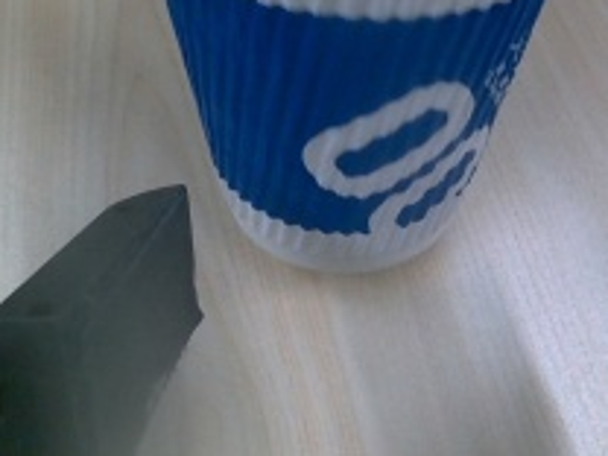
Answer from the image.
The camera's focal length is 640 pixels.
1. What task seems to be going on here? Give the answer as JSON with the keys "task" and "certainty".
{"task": "probably moving the gripper near a cup on a table, perhaps to pick it up or after setting it down", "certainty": "low, since a single photo does not show the motion"}
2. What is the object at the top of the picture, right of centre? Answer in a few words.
A blue and white ridged cup
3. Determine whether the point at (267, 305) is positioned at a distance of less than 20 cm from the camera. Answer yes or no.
Yes.
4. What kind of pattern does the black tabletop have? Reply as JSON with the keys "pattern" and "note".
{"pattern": "wood grain", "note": "The tabletop is not black; it is a pale, light wood colour."}
